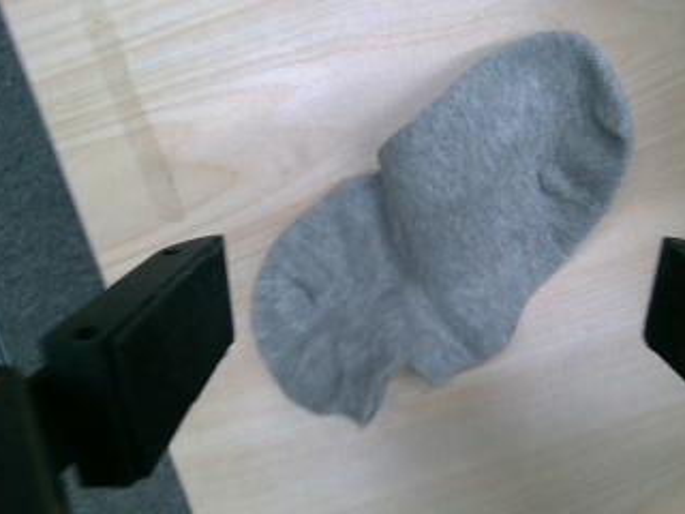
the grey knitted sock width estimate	74 millimetres
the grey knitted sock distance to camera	160 millimetres
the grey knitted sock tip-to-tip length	153 millimetres
